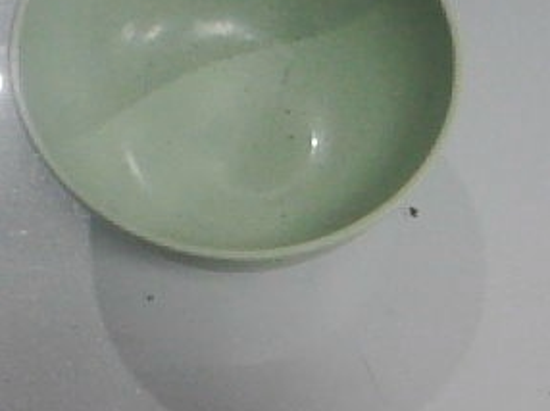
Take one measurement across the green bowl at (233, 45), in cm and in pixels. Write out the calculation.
Physical size ≈ 13.2 cm
Edges: (14, 69), (452, 69)
Size in the image = 452 - 14 = 438 px
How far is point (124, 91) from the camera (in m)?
0.342
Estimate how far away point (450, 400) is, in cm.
32.0
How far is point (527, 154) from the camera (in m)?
0.350
